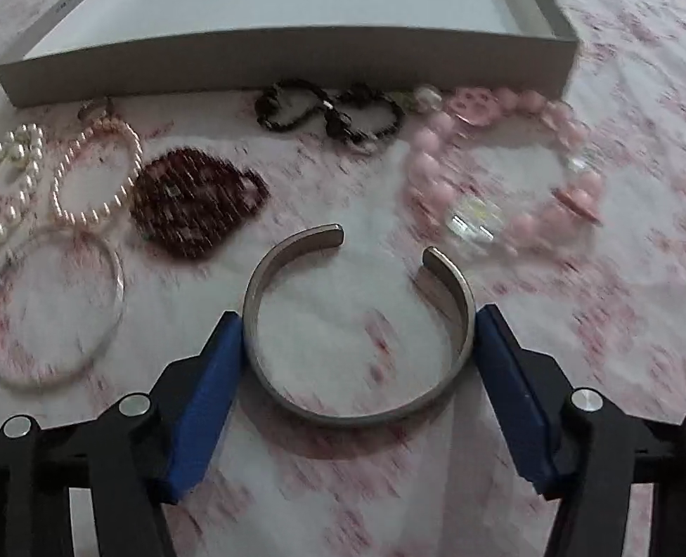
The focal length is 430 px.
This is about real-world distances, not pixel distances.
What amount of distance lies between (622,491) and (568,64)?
178mm

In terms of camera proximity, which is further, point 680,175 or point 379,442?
point 680,175

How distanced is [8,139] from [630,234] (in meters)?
0.322

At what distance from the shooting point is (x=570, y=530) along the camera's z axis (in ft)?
0.160

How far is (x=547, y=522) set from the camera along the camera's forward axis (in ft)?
0.323

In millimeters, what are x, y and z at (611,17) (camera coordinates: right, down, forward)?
(197, -182, 228)

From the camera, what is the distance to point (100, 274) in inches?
5.74

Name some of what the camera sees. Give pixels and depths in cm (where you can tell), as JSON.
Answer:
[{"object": "silver cuff bangle", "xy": [356, 408]}, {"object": "thin silver ring bangle", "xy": [46, 369]}, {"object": "empty grey tray", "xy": [292, 61], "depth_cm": 17.6}, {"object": "pink bead bracelet", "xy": [503, 172]}, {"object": "dark red bead bracelet", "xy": [193, 201]}]

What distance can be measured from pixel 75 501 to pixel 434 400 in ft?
0.386

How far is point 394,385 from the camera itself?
0.123 metres

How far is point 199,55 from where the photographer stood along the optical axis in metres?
0.175

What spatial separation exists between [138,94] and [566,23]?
0.223m

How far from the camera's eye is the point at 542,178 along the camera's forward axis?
0.157m

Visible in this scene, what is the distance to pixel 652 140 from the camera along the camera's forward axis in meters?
0.165

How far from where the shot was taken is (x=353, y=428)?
117 millimetres

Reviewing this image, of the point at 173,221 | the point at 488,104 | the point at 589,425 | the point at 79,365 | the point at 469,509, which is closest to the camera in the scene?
the point at 589,425

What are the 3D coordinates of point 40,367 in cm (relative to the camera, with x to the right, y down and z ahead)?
(-10.9, 3.7, 12.8)
